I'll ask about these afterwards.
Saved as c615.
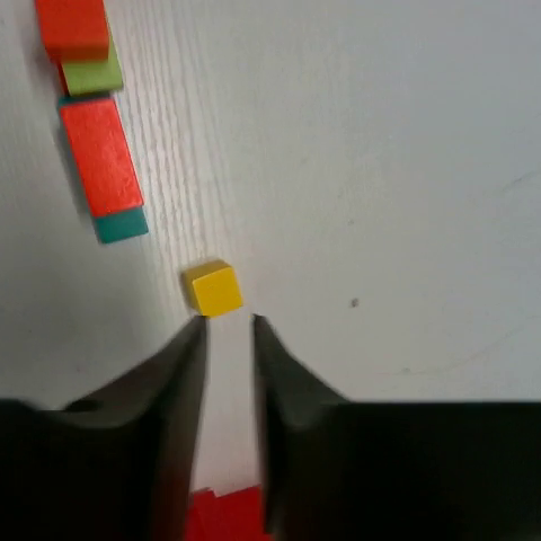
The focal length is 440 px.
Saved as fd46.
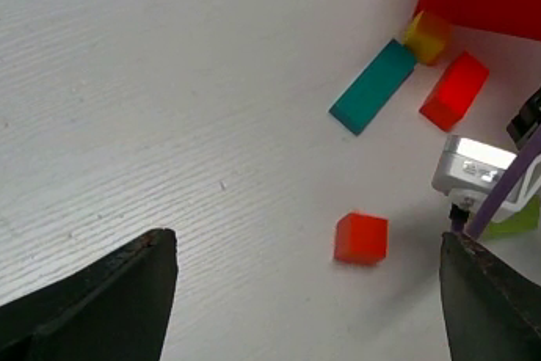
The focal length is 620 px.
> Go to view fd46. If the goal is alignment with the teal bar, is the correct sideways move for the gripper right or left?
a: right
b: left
a: right
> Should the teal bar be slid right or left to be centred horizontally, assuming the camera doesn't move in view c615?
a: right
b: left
a: right
